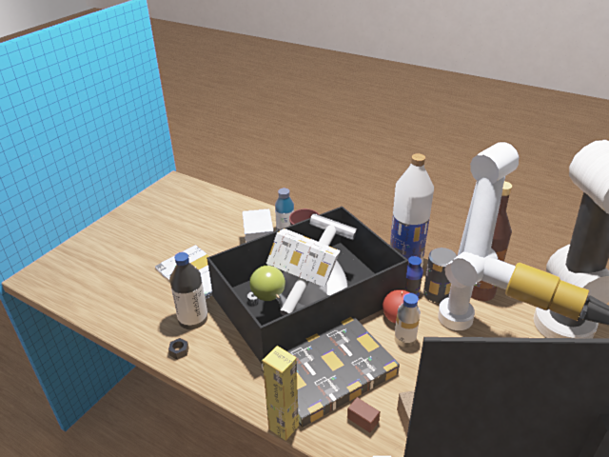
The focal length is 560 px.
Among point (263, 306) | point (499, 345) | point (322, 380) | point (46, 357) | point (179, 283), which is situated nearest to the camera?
point (499, 345)

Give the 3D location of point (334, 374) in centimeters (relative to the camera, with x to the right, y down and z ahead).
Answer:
(6.0, 29.3, 112.2)

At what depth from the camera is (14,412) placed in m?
1.828

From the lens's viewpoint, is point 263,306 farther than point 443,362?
Yes

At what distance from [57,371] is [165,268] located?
551mm

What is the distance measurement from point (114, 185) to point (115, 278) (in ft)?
1.120

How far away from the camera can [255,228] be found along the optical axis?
55.92 inches

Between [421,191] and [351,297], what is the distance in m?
0.287

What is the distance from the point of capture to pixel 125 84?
1544 mm

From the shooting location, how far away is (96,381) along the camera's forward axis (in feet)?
5.976

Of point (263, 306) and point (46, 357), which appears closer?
point (263, 306)

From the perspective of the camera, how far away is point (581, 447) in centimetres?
80.5

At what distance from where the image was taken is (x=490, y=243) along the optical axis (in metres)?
1.031

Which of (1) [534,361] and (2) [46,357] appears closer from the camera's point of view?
(1) [534,361]

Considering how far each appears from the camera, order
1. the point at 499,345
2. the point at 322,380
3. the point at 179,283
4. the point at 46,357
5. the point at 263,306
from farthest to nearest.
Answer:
the point at 46,357
the point at 263,306
the point at 179,283
the point at 322,380
the point at 499,345

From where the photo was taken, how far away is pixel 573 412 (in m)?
0.756

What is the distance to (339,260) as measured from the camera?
144.8 cm

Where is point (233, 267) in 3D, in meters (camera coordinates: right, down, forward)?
(-0.170, 0.092, 1.337)

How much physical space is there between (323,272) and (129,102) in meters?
0.792

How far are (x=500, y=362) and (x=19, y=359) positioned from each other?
1.847 m

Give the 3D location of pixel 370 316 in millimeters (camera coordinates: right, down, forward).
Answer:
(153, 203, 1291)

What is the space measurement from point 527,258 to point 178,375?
176.3 cm

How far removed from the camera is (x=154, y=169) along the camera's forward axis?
5.740 feet
